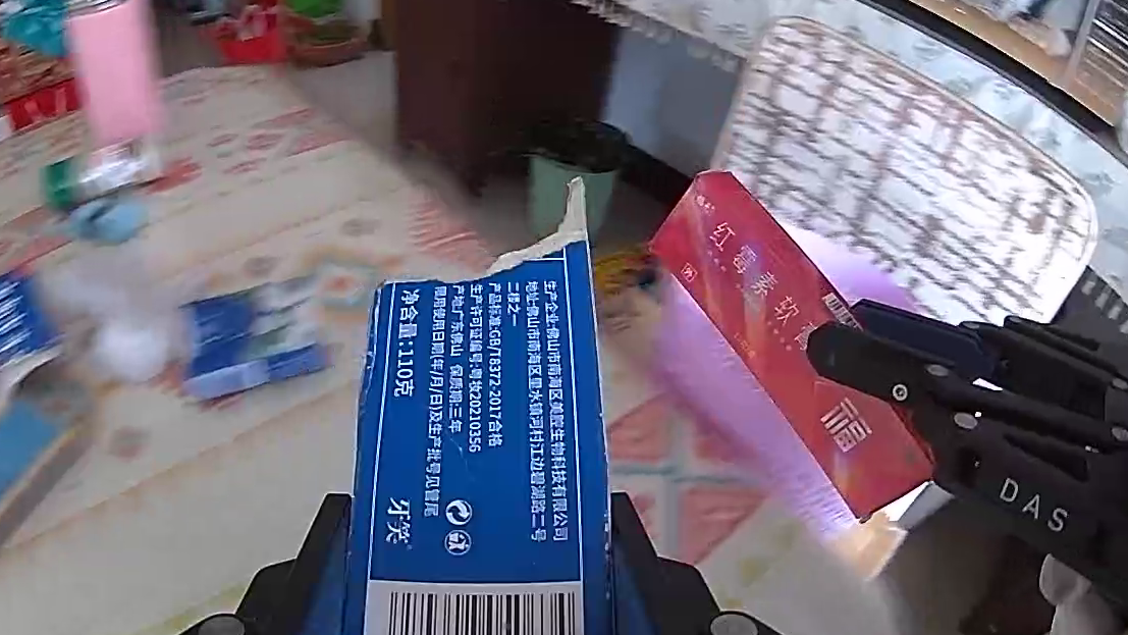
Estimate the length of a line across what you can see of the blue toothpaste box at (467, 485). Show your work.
Physical size ~ 4.6 cm
Opposite edges: (354, 489), (606, 481)
Size in pixels = sqrt((606 - 354)**2 + (489 - 481)**2) = 252 px
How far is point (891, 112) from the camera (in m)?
0.485
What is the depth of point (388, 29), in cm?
255.0
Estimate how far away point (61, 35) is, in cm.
176.4
